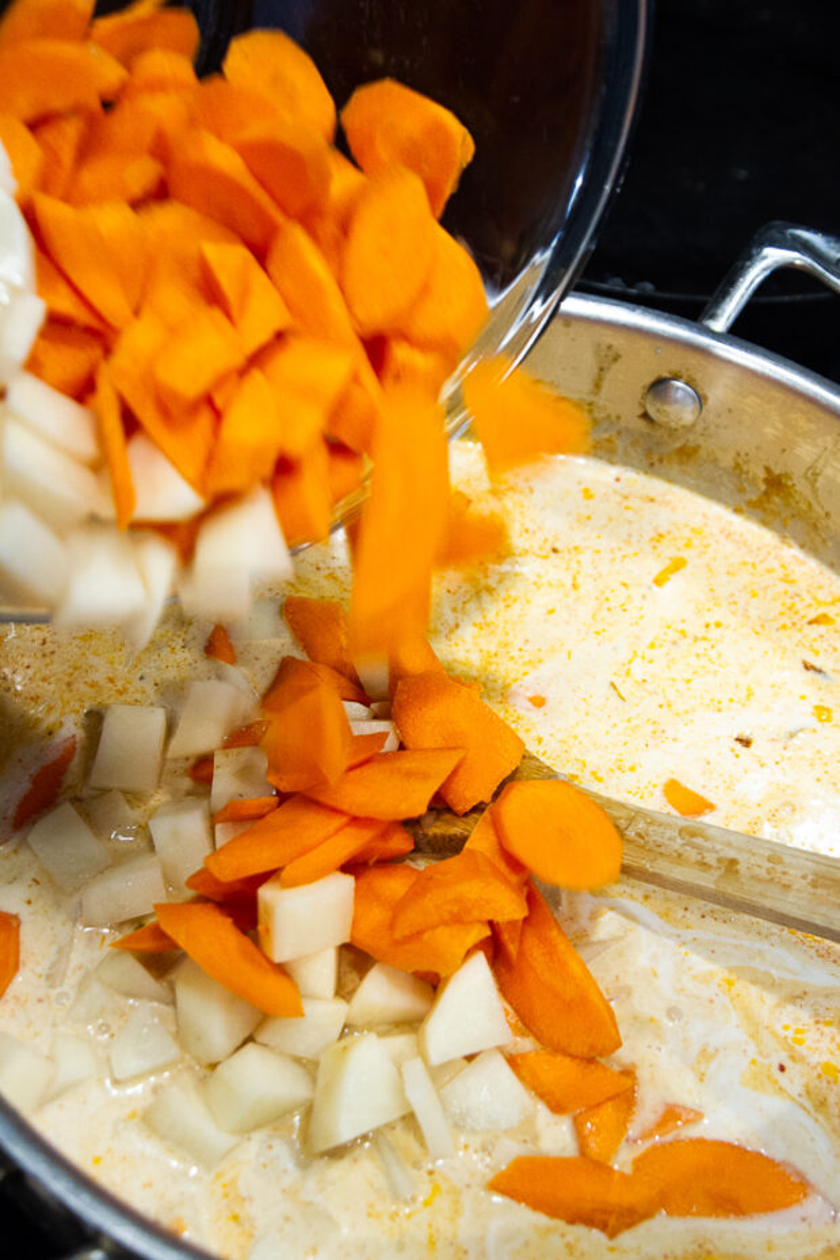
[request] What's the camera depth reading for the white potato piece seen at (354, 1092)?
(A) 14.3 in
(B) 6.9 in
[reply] (A)
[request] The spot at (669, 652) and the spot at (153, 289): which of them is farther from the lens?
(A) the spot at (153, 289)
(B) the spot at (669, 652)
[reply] (B)
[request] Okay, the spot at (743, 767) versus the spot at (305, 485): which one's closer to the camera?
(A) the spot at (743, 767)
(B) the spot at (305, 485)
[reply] (B)
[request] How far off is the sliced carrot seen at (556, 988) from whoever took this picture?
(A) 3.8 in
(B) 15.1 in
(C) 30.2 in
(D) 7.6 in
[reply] (B)
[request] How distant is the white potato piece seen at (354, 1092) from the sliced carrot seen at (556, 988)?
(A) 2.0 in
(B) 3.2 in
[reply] (A)
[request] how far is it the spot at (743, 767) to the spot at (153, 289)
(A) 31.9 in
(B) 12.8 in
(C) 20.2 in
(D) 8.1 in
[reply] (D)
